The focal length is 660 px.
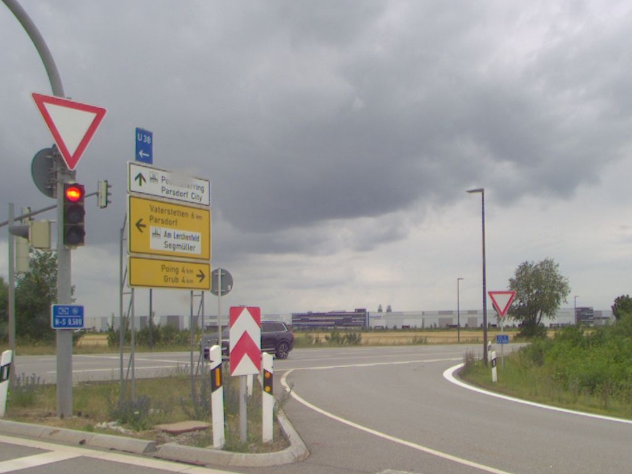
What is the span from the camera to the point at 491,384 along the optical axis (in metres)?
18.9

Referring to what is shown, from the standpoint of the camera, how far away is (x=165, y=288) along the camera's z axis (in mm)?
13091

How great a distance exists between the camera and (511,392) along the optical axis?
55.2 feet

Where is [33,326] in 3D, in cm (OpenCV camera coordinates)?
(-1714, 523, 4020)

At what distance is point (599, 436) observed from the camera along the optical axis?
908cm

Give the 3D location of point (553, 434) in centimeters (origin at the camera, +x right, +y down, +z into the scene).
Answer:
(343, 274, 911)

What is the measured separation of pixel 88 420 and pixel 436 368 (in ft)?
62.6

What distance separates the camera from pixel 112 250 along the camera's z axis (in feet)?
41.0

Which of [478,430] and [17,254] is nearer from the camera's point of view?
[478,430]

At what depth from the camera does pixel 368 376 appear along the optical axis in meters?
21.2

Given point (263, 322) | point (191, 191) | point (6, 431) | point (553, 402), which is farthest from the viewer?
point (553, 402)

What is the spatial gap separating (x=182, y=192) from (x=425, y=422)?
22.3 ft

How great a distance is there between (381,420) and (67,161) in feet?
20.1

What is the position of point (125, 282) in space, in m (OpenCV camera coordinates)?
(-3.62, 0.86, 12.63)

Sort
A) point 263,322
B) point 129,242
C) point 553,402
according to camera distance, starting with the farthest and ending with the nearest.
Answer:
point 553,402 > point 129,242 > point 263,322

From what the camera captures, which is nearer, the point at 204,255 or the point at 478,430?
the point at 478,430

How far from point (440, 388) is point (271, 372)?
11239 millimetres

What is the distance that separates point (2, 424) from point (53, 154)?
4.00 m

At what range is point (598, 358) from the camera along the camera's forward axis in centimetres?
1870

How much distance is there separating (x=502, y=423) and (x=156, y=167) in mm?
7966

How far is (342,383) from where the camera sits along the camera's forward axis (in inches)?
713

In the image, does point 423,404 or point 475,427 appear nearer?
point 475,427

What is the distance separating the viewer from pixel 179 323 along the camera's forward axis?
4663 centimetres
